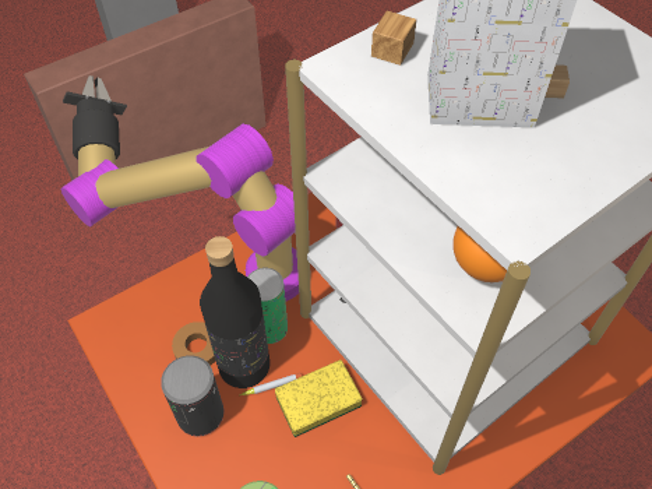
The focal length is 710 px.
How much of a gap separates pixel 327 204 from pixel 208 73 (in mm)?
1484

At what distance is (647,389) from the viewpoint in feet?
6.309

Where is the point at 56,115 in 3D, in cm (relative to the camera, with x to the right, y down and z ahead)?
(-74.1, -35.5, 194.5)

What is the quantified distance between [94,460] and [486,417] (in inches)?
47.45

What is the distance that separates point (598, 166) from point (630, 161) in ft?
0.100

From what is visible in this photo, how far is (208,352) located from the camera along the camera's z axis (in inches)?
40.59

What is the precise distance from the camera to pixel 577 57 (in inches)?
27.33

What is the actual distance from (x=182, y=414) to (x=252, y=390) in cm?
12.5

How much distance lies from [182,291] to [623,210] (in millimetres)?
656

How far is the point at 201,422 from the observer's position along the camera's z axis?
0.939 meters

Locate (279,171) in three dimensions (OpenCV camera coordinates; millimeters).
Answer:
(-155, -246, 2370)

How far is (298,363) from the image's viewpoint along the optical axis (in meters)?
1.041

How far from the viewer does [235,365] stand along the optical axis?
37.68 inches

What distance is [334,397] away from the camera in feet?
3.224

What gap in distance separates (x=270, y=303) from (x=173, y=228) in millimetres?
1342

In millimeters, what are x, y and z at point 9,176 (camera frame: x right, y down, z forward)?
(-1053, -225, 2356)

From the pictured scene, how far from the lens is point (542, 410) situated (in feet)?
3.281

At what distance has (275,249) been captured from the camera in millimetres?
1012
